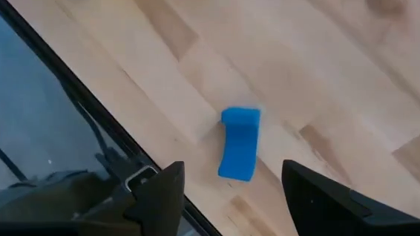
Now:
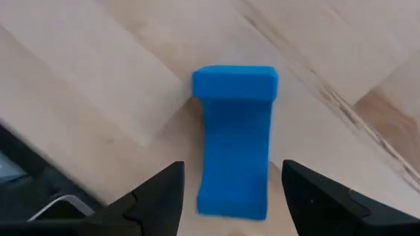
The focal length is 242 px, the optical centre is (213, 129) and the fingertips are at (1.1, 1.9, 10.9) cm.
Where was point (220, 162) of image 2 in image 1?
[231, 152]
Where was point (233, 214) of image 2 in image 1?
[235, 175]
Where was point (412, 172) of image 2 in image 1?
[329, 168]
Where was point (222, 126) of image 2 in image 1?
[234, 135]
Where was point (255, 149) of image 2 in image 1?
[248, 147]
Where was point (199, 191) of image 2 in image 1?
[220, 166]
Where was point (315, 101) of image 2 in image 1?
[279, 127]
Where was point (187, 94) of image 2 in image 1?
[218, 119]
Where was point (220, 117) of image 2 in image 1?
[233, 131]
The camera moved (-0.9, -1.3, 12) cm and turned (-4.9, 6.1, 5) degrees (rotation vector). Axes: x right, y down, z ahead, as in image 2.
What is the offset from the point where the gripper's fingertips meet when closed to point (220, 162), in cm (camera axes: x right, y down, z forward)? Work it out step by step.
In image 1: (231, 152)
Lens distortion: small, but there's too little parallax to triangulate reliably
Estimated depth ≈ 10.8 cm
Right of the camera = (x - centre x) · depth / focal length = (220 - 213) · 10.8 / 242 = 0.3 cm
Down from the camera = (y - centre y) · depth / focal length = (162 - 129) · 10.8 / 242 = 1.5 cm
Offset = (right, down, depth) - fingertips = (0.3, 1.5, 10.8) - (1.1, 1.9, 10.9) = (-0.8, -0.4, -0.1) cm
Between the fingers? yes
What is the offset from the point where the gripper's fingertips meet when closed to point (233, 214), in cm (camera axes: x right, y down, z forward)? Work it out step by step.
In image 1: (235, 175)
Lens distortion: small
Corrected for the turn = (235, 175) rotated by (4.9, -6.1, -5) degrees = (212, 153)
Disparity in y = 153 - 214 = -61 px
Pixels from centre = 153 - 129 = 24 px
Depth = (focal length · move down - pixels from centre · move ahead) / disparity = (242 · (-1.3) - 24 · 12) / (-61) = (-314.6 - 288) / (-61) = -602.6 / (-61) = 9.9 cm
Right of the camera = (x - centre x) · depth / focal length = (233 - 213) · 9.9 / 242 = 0.8 cm
Down from the camera = (y - centre y) · depth / focal length = (214 - 129) · 9.9 / 242 = 3.5 cm
Offset = (right, down, depth) - fingertips = (0.8, 3.5, 9.9) - (1.1, 1.9, 10.9) = (-0.3, 1.6, -1.0) cm
Between the fingers? maybe
